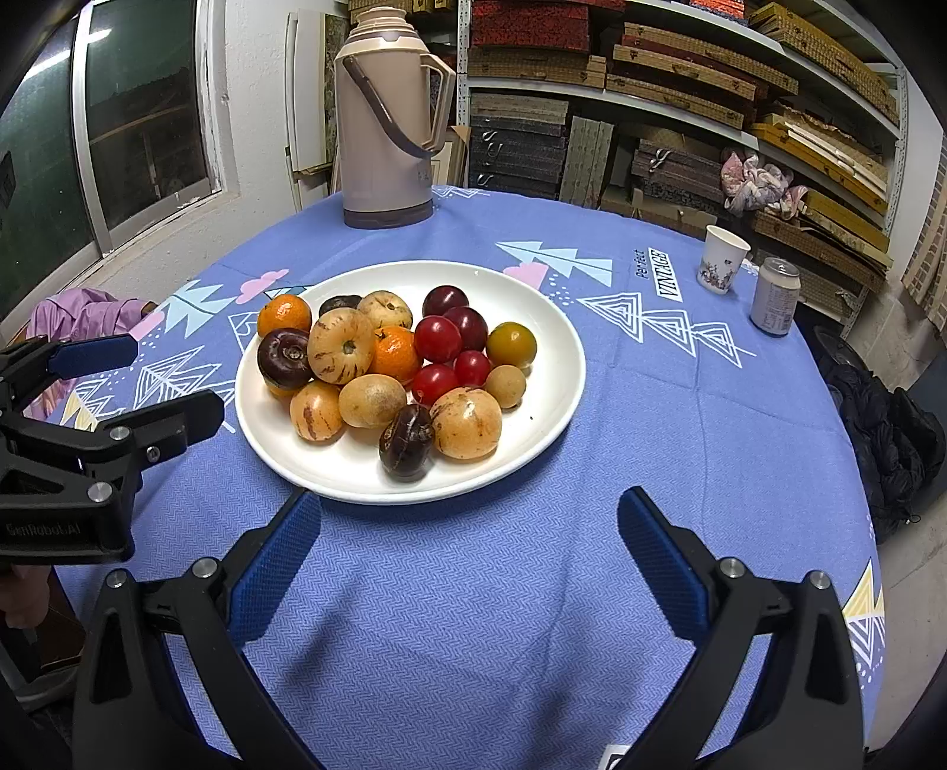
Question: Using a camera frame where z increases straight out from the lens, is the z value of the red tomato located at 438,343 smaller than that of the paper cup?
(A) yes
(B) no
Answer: (A) yes

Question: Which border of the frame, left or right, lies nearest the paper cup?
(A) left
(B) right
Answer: (B) right

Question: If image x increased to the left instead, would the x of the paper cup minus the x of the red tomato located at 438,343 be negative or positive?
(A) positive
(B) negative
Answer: (B) negative

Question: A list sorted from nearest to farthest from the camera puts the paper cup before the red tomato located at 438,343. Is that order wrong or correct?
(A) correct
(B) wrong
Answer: (B) wrong

